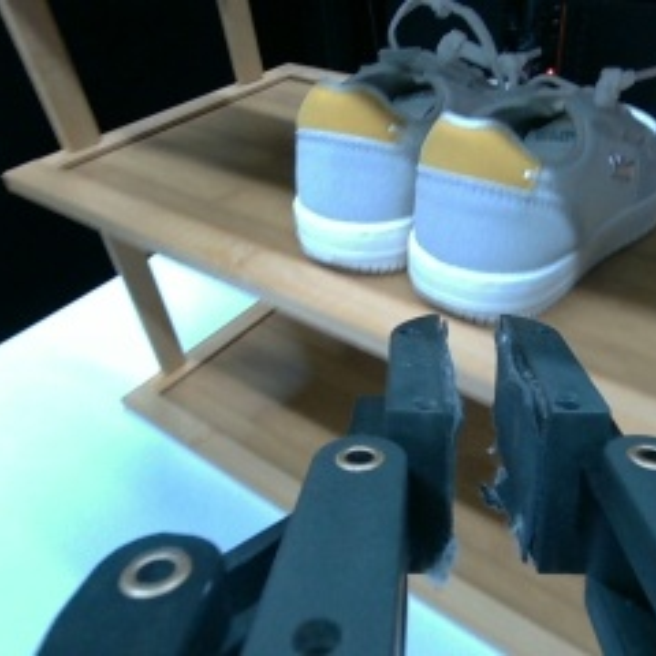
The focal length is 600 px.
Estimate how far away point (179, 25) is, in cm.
112.1
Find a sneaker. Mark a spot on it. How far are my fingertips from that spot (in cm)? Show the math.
Where the fingertips would meet: pixel (463, 373), depth ≈ 11.2 cm
Sneaker: pixel (545, 184), depth ≈ 18.7 cm
Ahead = object depth - fingertip depth = 18.7 - 11.2 = 7.5 cm
Right of the fingertips ≈ 3.2 cm
Down from the fingertips ≈ -5.4 cm
Distance = sqrt(ahead^2 + right^2 + down^2) = sqrt(7.5^2 + 3.2^2 + (-5.4)^2) = 9.8 cm
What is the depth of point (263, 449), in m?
0.401
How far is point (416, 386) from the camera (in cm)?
8.5
